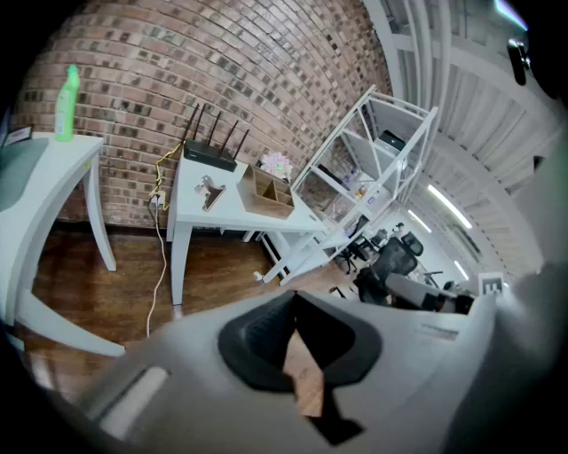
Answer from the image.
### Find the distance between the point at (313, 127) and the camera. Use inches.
35.1in.

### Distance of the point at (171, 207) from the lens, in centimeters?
68.7cm.

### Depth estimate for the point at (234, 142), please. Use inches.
27.8in.

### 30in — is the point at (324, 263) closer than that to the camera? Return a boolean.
False

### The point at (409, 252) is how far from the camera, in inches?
45.4in.

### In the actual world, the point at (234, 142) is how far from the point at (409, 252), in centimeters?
188.4cm.

